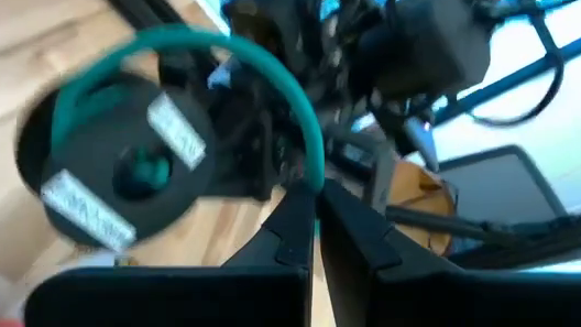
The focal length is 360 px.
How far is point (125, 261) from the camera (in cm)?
19.5
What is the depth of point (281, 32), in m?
0.178
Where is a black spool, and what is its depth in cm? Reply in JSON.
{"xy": [116, 135], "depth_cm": 12.1}
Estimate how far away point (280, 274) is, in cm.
3.4
